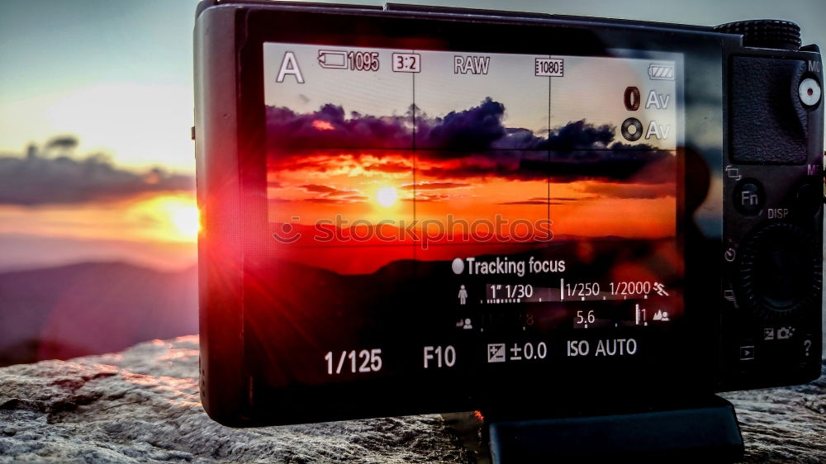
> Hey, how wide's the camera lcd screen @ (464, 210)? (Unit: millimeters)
About 61mm.
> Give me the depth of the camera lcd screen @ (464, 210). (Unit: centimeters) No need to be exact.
About 12cm.
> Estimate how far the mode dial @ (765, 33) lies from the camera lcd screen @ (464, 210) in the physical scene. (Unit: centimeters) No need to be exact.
About 6cm.
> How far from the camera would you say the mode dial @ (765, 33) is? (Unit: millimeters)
About 140mm.
